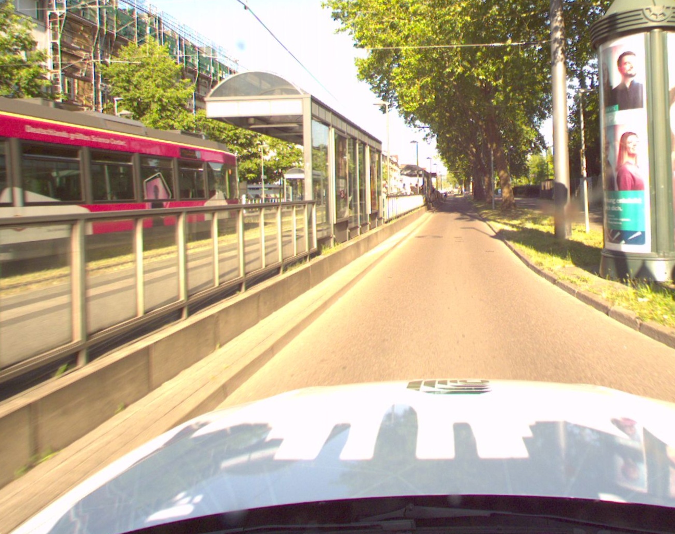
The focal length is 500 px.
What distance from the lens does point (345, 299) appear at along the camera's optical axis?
7711mm

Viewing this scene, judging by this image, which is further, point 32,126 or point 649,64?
point 32,126

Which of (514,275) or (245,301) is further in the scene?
(514,275)

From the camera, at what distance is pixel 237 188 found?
20.0m

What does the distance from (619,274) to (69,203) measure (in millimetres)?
11082

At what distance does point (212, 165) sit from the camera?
17.9m

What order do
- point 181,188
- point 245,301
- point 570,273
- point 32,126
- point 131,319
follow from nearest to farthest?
point 131,319 < point 245,301 < point 570,273 < point 32,126 < point 181,188

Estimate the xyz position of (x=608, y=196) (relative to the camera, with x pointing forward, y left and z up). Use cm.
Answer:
(768, -453, 110)

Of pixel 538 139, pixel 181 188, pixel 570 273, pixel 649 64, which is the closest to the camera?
pixel 649 64

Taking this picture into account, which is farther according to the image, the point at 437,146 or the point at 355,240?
the point at 437,146

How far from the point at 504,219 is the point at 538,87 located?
48.6ft

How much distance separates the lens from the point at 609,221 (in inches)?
306

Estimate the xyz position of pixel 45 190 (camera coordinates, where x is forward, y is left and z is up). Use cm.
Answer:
(1141, 566, 161)

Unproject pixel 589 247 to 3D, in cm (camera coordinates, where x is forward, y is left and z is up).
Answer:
(1162, -625, 40)

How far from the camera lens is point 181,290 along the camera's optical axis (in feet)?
15.9

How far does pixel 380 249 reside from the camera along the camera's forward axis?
13.0 meters

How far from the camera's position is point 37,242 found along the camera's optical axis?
1126 centimetres

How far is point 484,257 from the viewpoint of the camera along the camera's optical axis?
39.7 feet

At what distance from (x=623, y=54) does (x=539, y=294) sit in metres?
4.04

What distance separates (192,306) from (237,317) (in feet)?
1.91

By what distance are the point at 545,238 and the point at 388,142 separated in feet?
24.3

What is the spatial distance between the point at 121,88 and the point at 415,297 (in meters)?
36.9

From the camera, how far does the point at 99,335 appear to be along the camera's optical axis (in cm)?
378
